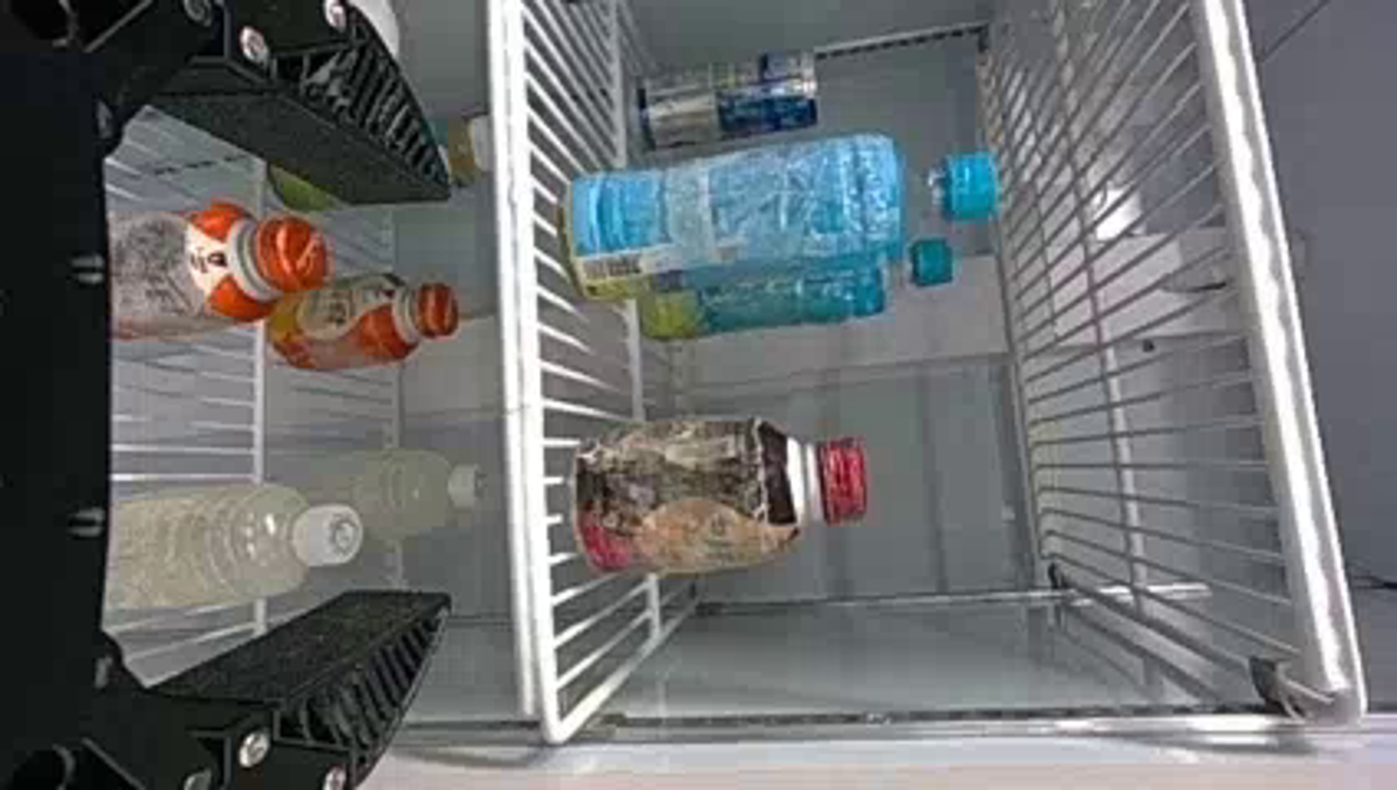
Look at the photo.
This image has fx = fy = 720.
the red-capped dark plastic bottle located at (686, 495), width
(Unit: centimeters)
Edge to edge, the red-capped dark plastic bottle located at (686, 495) spans 7 cm.
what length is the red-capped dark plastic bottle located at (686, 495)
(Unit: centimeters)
Tip to tip, the red-capped dark plastic bottle located at (686, 495) measures about 13 cm.
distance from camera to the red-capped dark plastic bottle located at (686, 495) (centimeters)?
The range from the camera to the red-capped dark plastic bottle located at (686, 495) is 31 cm.
